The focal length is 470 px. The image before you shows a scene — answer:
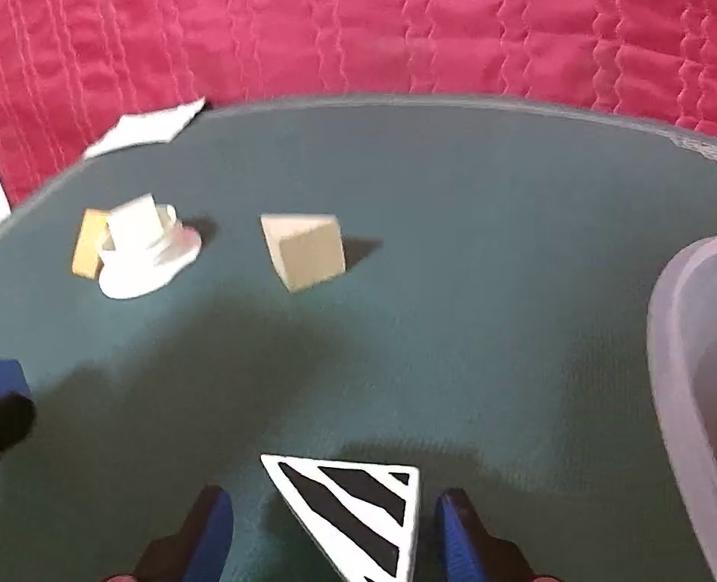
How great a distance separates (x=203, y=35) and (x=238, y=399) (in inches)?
20.05

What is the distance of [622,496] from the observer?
0.390 feet

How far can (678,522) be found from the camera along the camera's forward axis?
107 millimetres

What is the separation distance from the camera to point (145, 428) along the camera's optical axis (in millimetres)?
161

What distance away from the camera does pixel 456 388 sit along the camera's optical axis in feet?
0.53

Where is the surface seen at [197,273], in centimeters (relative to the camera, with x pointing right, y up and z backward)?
(-8.6, 1.1, -24.2)

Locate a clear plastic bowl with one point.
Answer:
[708,348]

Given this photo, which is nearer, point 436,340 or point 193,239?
point 436,340

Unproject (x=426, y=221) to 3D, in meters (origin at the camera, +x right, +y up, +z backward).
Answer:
(0.038, 0.039, -0.255)

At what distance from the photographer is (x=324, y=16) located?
456 mm

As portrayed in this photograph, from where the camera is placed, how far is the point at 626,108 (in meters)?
0.42

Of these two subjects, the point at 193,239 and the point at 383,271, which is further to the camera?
the point at 193,239

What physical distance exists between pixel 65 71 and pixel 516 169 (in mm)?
658

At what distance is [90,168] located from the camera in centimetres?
46.3

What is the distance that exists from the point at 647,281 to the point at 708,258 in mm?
46

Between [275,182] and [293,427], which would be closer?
[293,427]

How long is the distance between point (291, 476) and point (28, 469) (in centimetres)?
13.0

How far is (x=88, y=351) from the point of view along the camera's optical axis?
203mm
